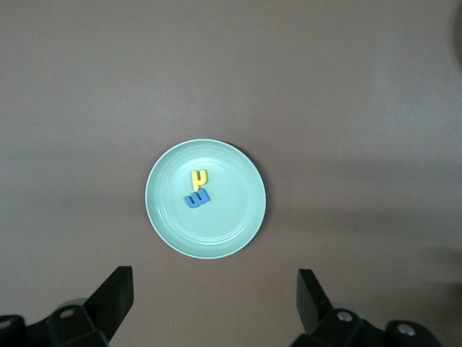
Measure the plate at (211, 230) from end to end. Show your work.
Actual span ≈ 19.8 cm
Edges: (145, 198), (265, 198)
Span in pixels = 265 - 145 = 120 px
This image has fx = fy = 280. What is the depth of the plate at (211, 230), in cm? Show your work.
Depth = focal length * actual span / span in pixels = 280 * 19.8 / 120 = 46.2 cm
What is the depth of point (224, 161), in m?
0.463
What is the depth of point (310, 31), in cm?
42.8
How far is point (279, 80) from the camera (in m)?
0.443
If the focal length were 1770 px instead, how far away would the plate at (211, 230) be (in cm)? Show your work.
Depth = focal length * actual span / span in pixels = 1770 * 19.8 / 120 = 292.1 cm
